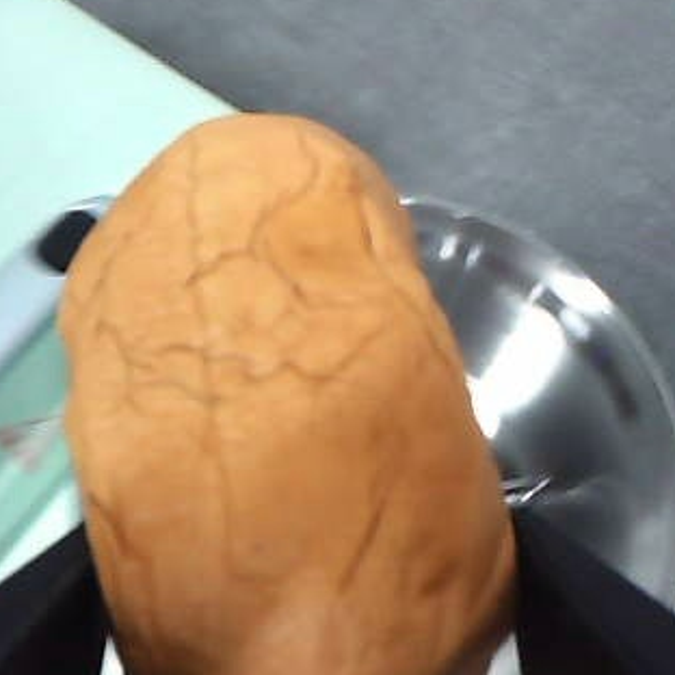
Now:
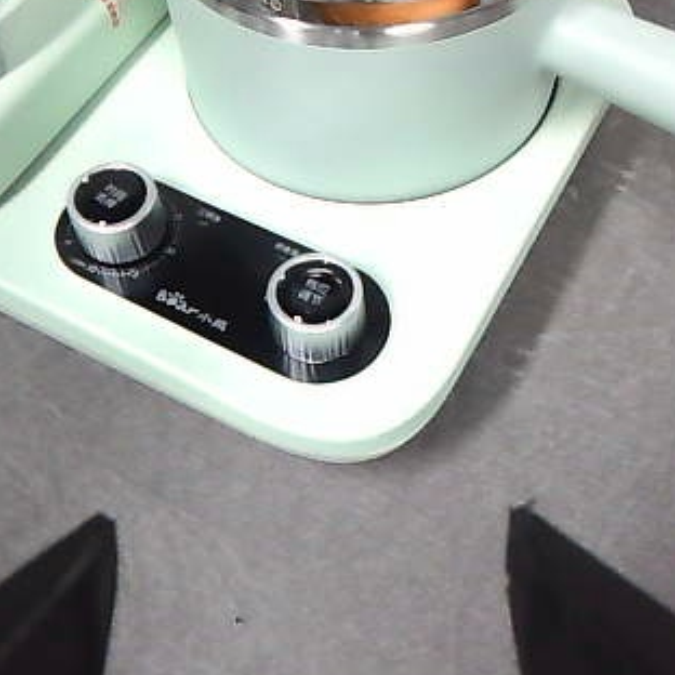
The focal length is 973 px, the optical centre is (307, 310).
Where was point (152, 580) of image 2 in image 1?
out of view
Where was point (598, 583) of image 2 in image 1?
on the gripper
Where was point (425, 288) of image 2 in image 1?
out of view
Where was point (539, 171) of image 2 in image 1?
out of view
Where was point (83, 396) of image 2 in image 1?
out of view
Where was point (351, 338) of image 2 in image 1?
out of view
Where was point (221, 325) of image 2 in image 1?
out of view
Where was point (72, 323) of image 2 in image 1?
out of view
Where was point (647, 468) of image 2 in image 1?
out of view
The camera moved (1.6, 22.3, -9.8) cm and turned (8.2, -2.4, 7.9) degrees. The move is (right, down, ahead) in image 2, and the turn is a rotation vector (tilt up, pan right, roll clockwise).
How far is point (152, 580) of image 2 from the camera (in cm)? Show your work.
Match in image 1: out of view, so can't triangulate
Estimated depth ≈ 35.5 cm
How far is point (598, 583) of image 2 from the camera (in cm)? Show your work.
Match in image 1: it moves with the camera, so can't triangulate
Estimated depth ≈ 10.0 cm
